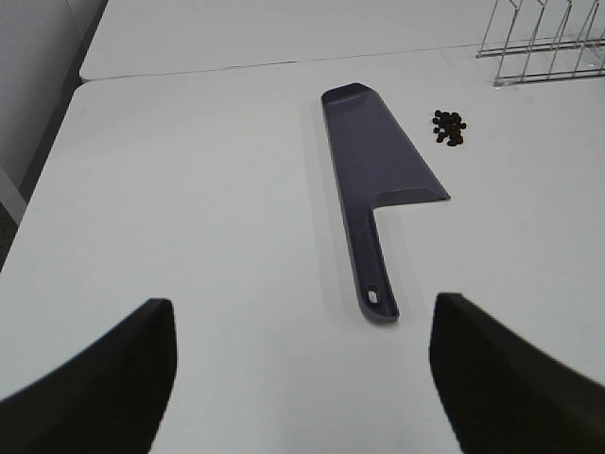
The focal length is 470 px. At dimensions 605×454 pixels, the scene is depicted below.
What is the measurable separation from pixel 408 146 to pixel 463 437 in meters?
0.46

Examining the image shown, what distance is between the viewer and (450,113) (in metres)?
0.57

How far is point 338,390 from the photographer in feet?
1.16

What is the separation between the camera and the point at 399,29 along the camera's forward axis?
2.363 ft

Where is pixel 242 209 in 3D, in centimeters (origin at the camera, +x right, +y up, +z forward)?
(-6.1, -0.3, 48.7)

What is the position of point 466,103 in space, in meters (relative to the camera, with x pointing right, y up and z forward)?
(0.207, 0.129, 0.587)

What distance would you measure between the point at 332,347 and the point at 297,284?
0.07 metres

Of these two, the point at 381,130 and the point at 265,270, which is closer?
the point at 265,270

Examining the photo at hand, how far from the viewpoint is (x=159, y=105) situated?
2.031 ft

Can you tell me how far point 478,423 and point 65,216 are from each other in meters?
0.49

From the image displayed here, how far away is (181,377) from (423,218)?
0.27 metres

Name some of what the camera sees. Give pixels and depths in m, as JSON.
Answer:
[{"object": "beans", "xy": [450, 127], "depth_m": 0.556}]

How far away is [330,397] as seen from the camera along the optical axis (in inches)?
13.82

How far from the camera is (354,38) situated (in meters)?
0.71

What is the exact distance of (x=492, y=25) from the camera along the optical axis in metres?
0.71

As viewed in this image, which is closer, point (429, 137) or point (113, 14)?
point (429, 137)

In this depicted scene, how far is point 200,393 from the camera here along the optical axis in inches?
14.14

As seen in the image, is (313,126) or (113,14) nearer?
(313,126)
